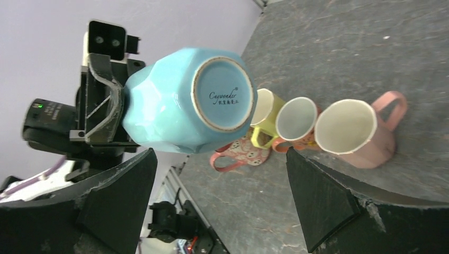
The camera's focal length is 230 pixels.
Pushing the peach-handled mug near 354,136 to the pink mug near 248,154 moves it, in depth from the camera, farther
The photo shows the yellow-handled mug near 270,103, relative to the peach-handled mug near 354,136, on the left.
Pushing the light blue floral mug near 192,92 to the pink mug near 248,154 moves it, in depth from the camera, farther
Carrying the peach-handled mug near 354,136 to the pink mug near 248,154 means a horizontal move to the left in the frame.
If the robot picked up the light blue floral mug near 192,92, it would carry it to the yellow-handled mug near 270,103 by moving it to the right in the frame.
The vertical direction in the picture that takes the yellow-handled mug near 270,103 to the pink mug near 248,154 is down.
